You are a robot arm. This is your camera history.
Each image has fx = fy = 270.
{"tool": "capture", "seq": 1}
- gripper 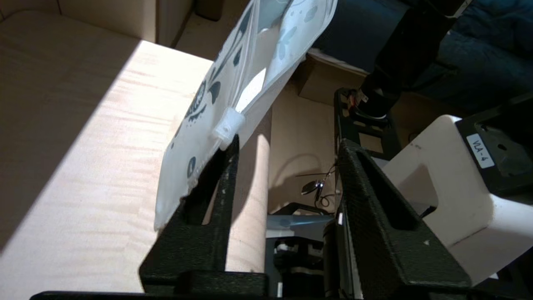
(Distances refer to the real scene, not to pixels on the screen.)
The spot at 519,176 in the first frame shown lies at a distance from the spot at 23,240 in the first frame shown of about 16 in.
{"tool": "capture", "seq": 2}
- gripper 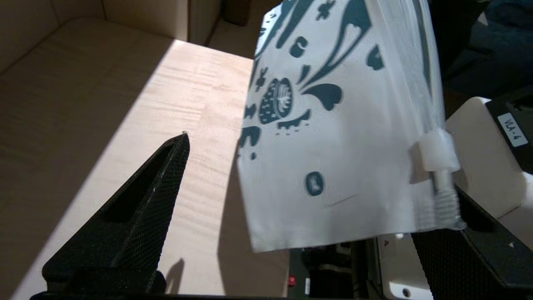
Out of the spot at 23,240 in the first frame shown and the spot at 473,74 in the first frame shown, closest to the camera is the spot at 23,240 in the first frame shown.
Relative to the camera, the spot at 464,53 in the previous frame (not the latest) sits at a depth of 58 in.
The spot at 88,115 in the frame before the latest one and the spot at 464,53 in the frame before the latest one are 72 in apart.
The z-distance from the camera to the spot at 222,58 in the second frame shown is 17 in.
